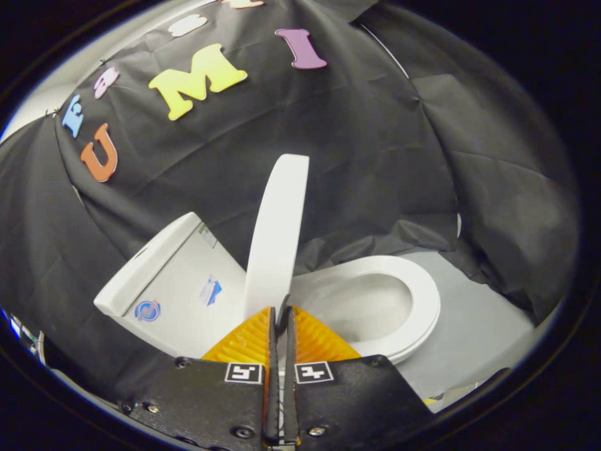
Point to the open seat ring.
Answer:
[427, 300]

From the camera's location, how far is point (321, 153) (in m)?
0.827

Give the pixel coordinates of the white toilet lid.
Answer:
(277, 232)

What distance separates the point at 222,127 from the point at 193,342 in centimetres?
88.1

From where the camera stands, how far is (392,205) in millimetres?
952

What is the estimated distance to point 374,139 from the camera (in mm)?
787

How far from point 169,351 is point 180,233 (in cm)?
32.4

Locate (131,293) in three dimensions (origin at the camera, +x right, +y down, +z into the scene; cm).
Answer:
(-28.0, 13.2, 22.9)

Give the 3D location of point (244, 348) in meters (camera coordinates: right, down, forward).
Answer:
(-0.027, 0.073, 0.082)

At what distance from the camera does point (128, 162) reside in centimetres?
72.6

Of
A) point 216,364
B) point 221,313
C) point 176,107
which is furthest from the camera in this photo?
point 176,107

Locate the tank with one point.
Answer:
[171, 288]

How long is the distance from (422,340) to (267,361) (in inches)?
15.55

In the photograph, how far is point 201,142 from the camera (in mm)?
747

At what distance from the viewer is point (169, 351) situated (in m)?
0.274

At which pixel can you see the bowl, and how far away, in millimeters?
(365,307), 435 millimeters

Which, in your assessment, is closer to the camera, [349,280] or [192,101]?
[349,280]

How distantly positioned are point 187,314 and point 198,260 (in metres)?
0.164

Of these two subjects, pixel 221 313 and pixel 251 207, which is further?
pixel 251 207

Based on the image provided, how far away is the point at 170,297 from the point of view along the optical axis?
31.5 cm

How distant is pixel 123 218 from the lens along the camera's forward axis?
877 millimetres
